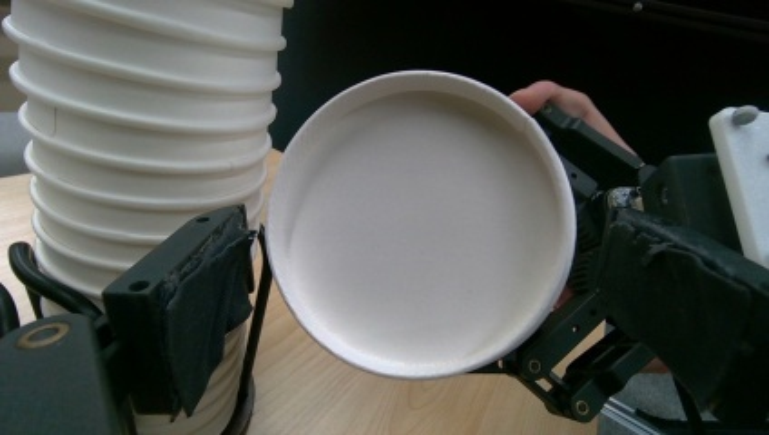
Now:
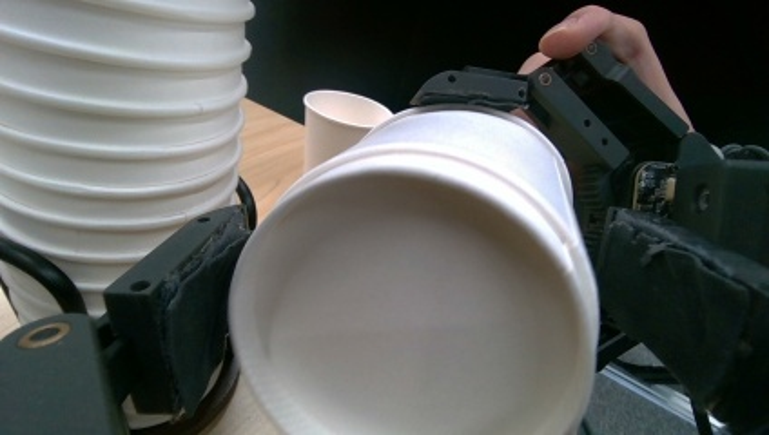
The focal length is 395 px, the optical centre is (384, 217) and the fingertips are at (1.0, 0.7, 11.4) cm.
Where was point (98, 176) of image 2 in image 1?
[140, 225]
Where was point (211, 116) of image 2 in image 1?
[239, 172]
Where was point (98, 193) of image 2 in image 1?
[137, 239]
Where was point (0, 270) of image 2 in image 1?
[42, 307]
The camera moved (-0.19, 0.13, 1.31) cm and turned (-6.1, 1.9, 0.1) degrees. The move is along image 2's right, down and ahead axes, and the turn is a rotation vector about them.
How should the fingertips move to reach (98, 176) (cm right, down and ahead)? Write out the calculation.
Same point in image 1: (140, 225)
Lens distortion: small
Corrected for the turn = (140, 225) rotated by (6.1, -1.9, -0.1) degrees = (121, 183)
Parallax in x = 121 - 98 = 23 px
Pixels from centre = 121 - 384 = -263 px
Depth = (focal length · move right - pixels from centre · move ahead) / parallax = (395 · (-0.19) - (-263) · 1.31) / 23 = (-75.05 - (-344.53)) / 23 = 269.48 / 23 = 11.7 cm
Right of the camera = (x - centre x) · depth / focal length = (98 - 384) · 11.7 / 395 = -8.5 cm
Down from the camera = (y - centre y) · depth / focal length = (176 - 217) · 11.7 / 395 = -1.2 cm
From the fingertips = (right, down, depth) - fingertips = (-8.5, -1.2, 11.7) - (1.0, 0.7, 11.4) = (-9.5, -1.9, 0.3) cm
Between the fingers? no
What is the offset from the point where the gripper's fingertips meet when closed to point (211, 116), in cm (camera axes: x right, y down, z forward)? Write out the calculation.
Same point in image 1: (239, 172)
Lens distortion: small
Corrected for the turn = (239, 172) rotated by (6.1, -1.9, -0.1) degrees = (221, 128)
Parallax in y = 128 - 116 = 12 px
Pixels from centre = 128 - 217 = -89 px
Depth = (focal length · move down - pixels from centre · move ahead) / parallax = (395 · 0.13 - (-89) · 1.31) / 12 = (51.35 - (-116.59)) / 12 = 167.94 / 12 = 14.0 cm
Right of the camera = (x - centre x) · depth / focal length = (211 - 384) · 14.0 / 395 = -6.1 cm
Down from the camera = (y - centre y) · depth / focal length = (116 - 217) · 14.0 / 395 = -3.6 cm
From the fingertips = (right, down, depth) - fingertips = (-6.1, -3.6, 14.0) - (1.0, 0.7, 11.4) = (-7.1, -4.3, 2.6) cm
Between the fingers? no
